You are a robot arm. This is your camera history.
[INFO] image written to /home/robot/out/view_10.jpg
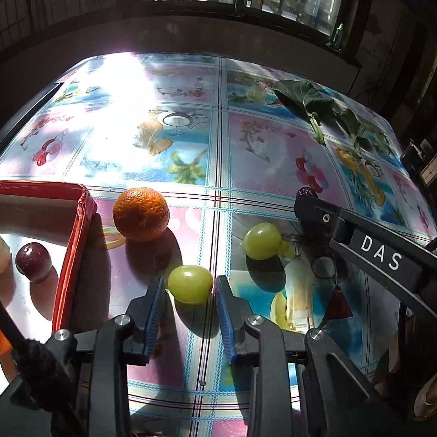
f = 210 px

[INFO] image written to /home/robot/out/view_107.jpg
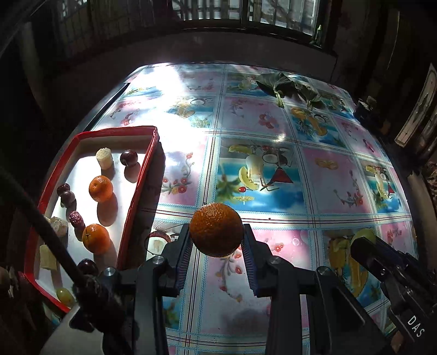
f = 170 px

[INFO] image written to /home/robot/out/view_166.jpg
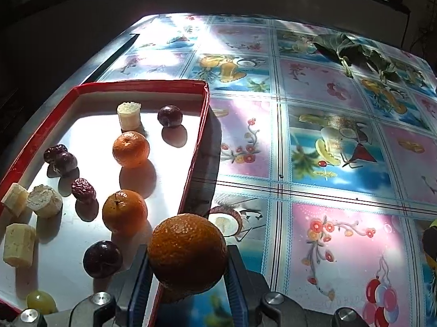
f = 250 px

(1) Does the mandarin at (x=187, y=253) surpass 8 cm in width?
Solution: no
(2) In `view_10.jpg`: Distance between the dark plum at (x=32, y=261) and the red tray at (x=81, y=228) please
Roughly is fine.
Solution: About 4 cm, straight-line.
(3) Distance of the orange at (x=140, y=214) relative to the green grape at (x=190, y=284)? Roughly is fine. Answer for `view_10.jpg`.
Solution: My estimate is 5 cm.
